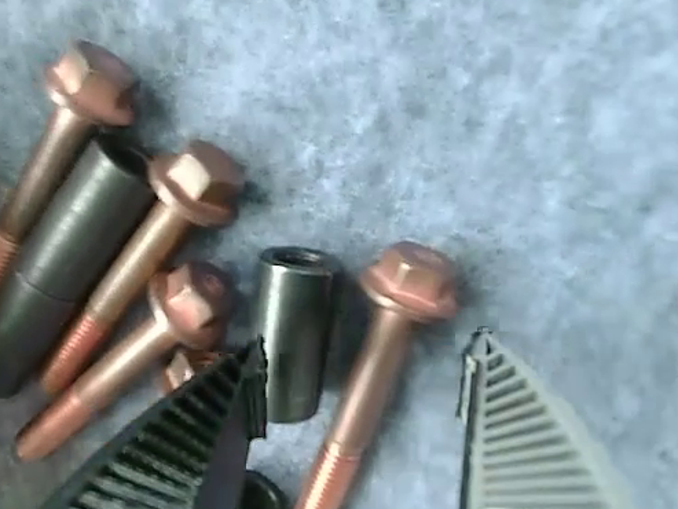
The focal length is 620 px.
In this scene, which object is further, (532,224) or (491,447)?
(532,224)

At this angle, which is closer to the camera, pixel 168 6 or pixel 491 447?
pixel 491 447

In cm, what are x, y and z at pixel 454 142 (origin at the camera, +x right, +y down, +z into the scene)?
(2.3, -2.2, 12.4)

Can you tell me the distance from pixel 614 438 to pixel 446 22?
9.0cm

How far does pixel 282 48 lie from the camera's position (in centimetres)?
12.5

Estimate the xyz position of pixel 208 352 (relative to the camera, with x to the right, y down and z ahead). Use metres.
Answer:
(-0.030, 0.022, 0.139)

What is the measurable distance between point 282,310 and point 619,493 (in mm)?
65

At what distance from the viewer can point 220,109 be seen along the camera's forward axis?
5.13 inches

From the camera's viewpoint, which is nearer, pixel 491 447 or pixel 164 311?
pixel 491 447

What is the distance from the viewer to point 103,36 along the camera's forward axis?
0.13 m

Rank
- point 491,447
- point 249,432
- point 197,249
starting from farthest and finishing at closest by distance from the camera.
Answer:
point 197,249 → point 249,432 → point 491,447

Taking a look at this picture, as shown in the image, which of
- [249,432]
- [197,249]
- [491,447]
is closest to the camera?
[491,447]

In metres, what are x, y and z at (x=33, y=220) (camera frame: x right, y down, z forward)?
(-0.069, -0.008, 0.137)

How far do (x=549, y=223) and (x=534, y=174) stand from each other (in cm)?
1.0

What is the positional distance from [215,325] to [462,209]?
0.185ft

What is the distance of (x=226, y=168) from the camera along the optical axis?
0.13 m

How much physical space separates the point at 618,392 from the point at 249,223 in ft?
0.27

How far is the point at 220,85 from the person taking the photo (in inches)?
5.09

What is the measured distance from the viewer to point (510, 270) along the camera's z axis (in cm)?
12.7

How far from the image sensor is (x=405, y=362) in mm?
135

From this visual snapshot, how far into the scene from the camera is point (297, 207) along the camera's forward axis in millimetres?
132

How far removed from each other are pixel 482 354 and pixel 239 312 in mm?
54

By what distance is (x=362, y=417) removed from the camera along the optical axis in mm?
130
